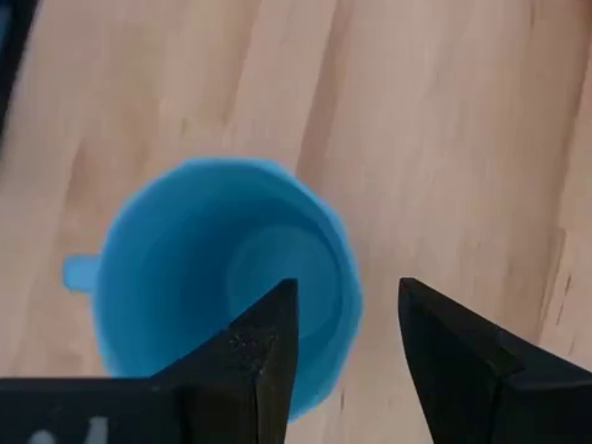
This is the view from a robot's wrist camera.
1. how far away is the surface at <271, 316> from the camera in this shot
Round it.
8 cm
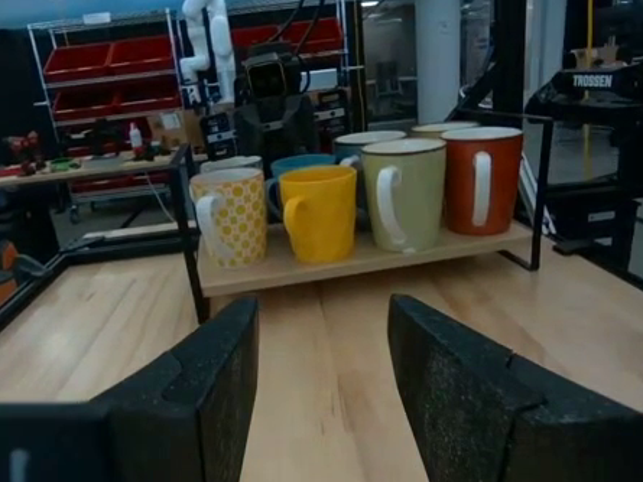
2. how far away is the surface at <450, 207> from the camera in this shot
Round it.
60 cm
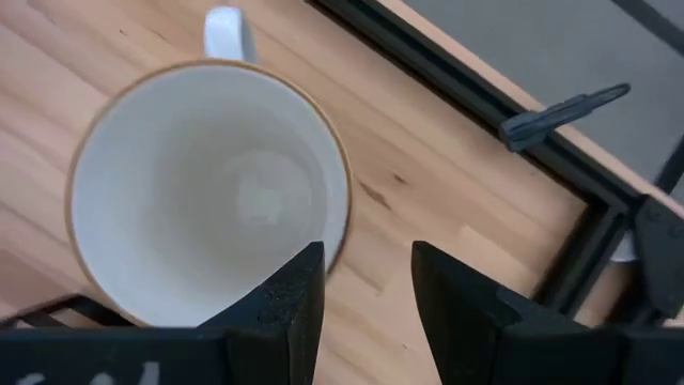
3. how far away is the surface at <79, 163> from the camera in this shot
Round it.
12 cm
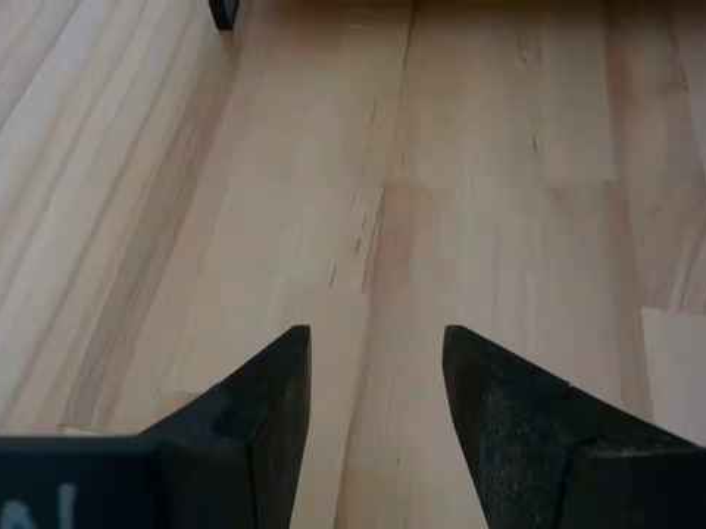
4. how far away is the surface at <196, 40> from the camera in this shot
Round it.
34 cm
